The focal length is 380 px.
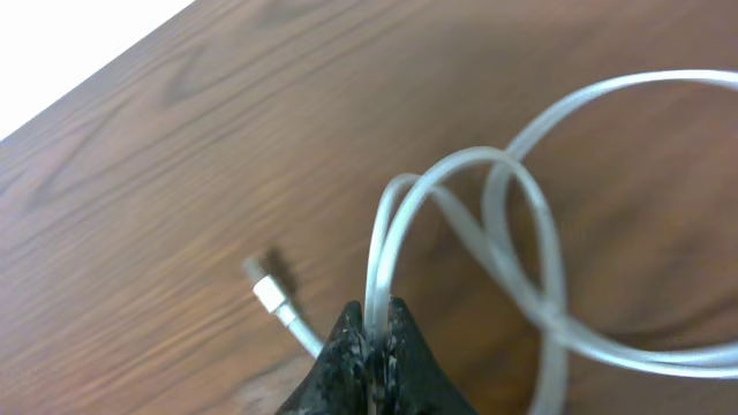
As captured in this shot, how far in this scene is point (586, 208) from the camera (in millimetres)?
144

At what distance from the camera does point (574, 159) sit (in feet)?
0.501

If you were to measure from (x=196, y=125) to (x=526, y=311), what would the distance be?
0.744ft

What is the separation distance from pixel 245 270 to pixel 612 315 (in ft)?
0.525

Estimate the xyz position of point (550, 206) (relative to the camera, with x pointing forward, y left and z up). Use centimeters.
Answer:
(14.9, -7.4, 0.0)

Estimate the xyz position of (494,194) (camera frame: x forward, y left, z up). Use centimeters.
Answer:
(16.0, -5.5, 0.5)

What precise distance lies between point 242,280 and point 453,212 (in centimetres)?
10.9

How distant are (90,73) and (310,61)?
227 millimetres

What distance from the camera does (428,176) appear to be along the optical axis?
0.173 m

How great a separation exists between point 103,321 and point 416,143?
203mm

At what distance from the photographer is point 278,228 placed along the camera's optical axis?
0.193 m

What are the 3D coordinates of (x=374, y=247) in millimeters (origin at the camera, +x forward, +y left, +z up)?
(167, -4, -18)

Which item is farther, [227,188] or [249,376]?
[227,188]

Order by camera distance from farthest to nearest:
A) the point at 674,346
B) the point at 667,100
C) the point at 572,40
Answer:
the point at 572,40, the point at 667,100, the point at 674,346

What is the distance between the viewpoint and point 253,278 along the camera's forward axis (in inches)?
7.38

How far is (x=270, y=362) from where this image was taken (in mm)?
167

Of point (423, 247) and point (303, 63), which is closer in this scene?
point (423, 247)

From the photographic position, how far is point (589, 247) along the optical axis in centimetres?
13.9

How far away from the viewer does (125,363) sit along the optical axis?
0.196 meters

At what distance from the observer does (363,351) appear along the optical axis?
0.082 metres

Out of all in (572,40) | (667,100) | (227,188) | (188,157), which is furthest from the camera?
(188,157)

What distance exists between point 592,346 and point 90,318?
0.842ft

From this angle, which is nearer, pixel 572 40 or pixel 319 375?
pixel 319 375
